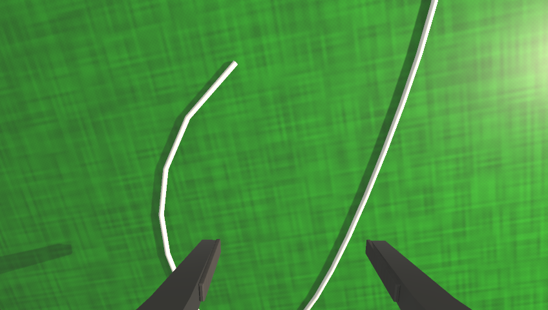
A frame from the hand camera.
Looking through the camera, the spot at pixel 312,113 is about 21.0 centimetres away.
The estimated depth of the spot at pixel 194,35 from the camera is 20.2 centimetres.
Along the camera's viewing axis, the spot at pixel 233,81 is 20.8 centimetres out.
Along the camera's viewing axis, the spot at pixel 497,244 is 22.6 centimetres out.
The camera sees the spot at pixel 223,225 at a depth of 23.3 centimetres.
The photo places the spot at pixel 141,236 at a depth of 23.9 centimetres.
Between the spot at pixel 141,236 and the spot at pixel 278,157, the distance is 14.2 centimetres.
